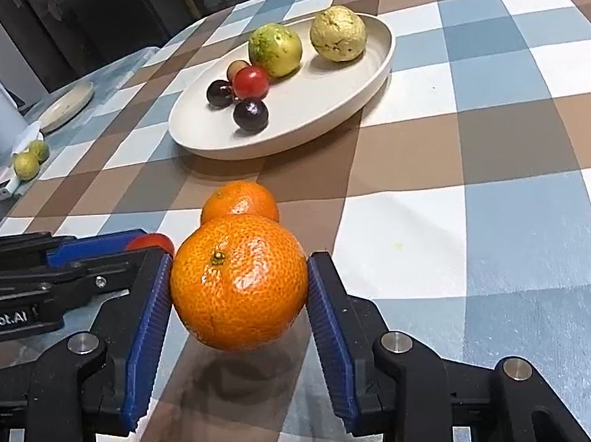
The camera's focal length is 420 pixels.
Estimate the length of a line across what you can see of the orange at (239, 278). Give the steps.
True size ≈ 3.9 cm
Edges: (239, 214), (239, 351)
Size in pixels = 351 - 214 = 137 px
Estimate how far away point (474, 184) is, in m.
0.191
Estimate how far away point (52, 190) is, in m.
0.440
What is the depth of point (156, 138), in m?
0.411
